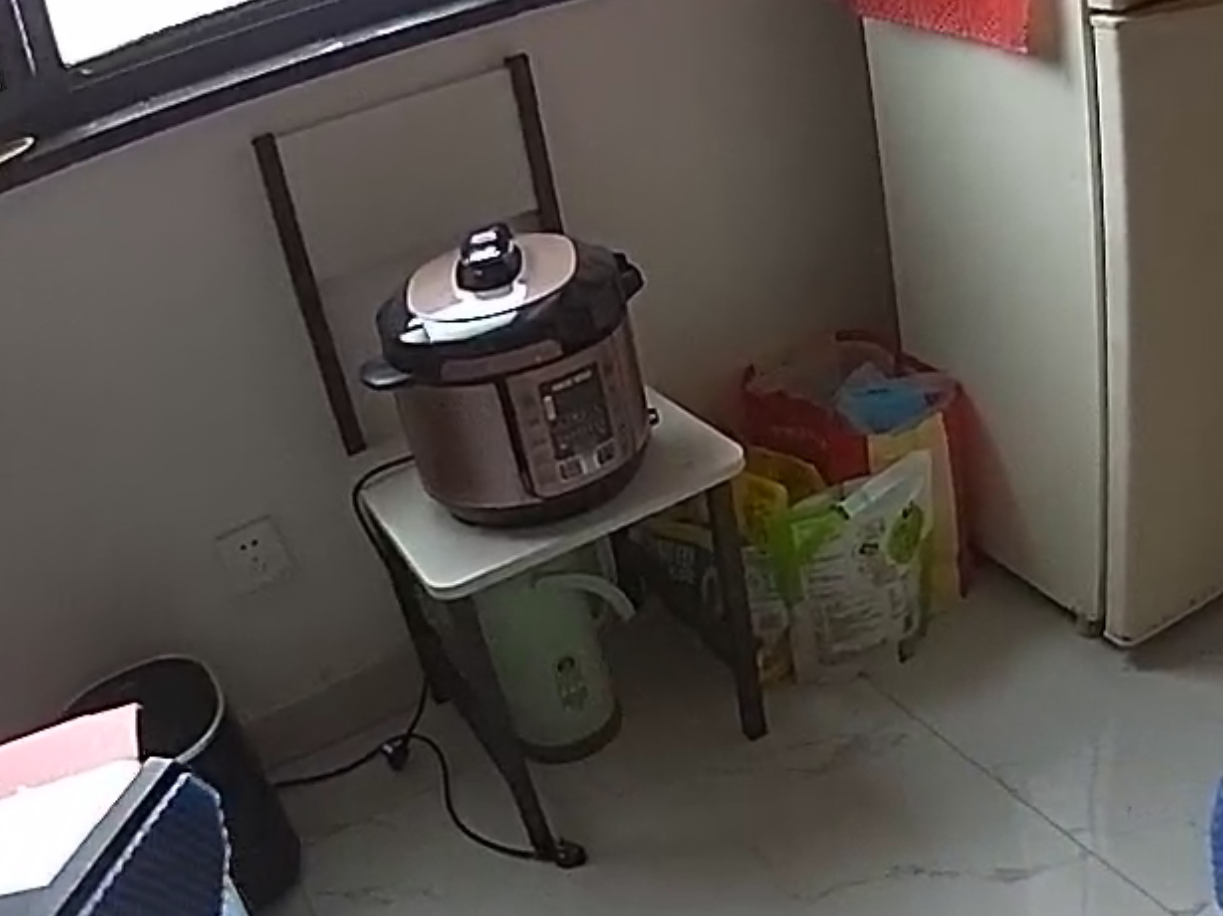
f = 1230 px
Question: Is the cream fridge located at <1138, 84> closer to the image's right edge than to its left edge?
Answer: Yes

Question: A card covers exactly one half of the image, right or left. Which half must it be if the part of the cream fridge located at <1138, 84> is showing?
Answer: Left

